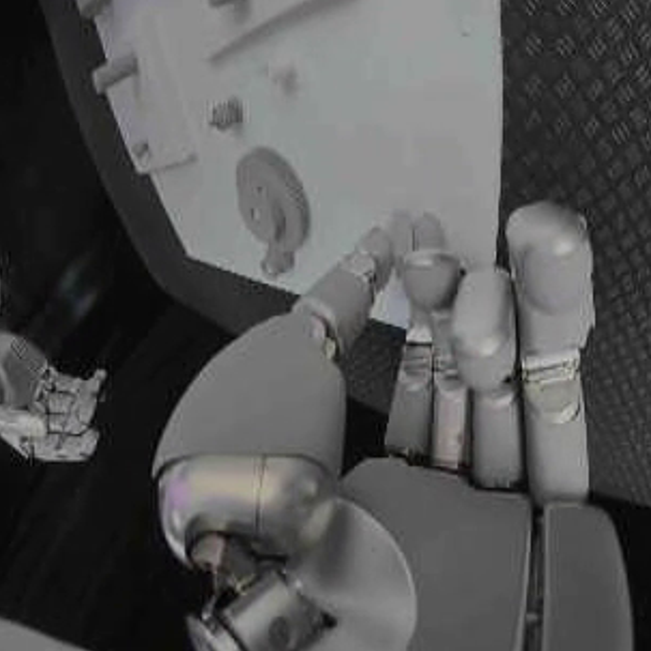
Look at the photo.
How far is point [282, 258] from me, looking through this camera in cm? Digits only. 21.9
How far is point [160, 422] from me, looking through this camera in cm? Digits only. 66.8
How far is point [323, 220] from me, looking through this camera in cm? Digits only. 18.1
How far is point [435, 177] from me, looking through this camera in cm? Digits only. 12.0
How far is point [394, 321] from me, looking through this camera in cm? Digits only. 20.1
